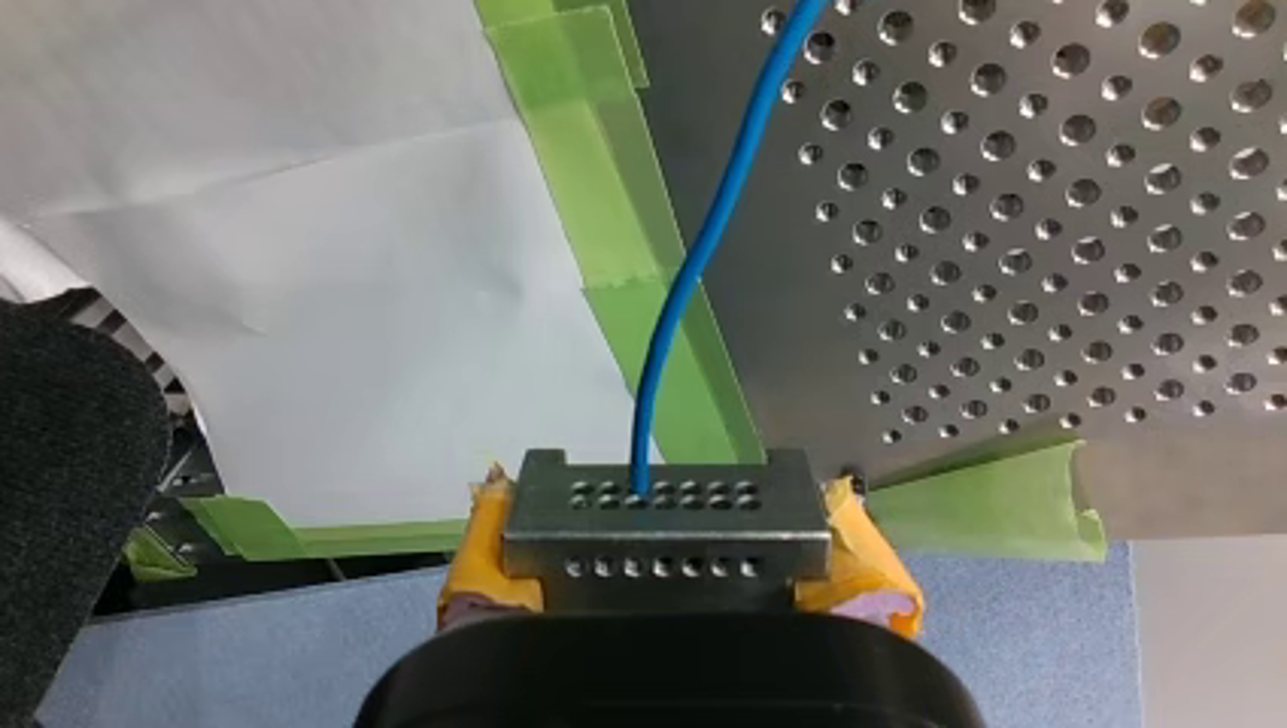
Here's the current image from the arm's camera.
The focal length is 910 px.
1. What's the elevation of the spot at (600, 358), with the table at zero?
0.0 inches
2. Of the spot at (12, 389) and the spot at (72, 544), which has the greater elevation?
the spot at (72, 544)
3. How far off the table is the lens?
9.7 inches
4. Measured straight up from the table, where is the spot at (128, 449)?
1.1 inches
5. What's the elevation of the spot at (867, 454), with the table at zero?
0.0 inches
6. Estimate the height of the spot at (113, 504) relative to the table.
2.1 inches
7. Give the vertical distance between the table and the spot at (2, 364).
0.7 inches
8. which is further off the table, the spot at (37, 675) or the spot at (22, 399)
the spot at (37, 675)
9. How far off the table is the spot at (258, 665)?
1.7 inches
